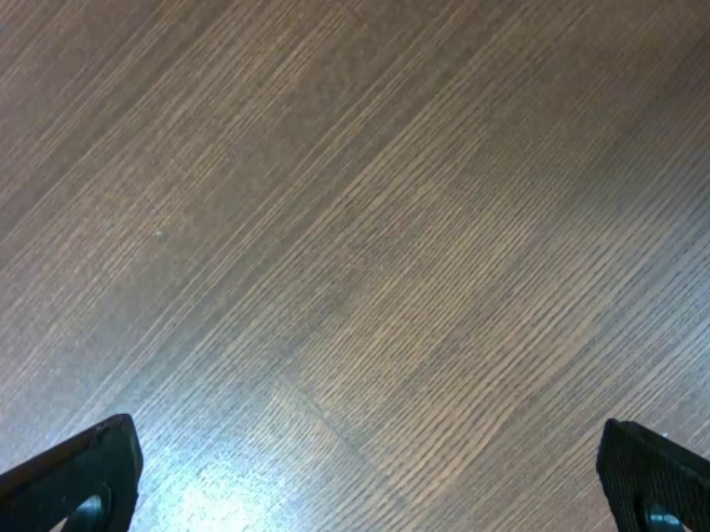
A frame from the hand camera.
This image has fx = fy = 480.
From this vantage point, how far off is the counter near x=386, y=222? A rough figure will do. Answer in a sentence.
Its depth is about 25 centimetres.
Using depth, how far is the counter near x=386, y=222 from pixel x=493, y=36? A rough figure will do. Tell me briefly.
Close to 11 centimetres.
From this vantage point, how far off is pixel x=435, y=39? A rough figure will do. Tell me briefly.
25 centimetres, roughly.
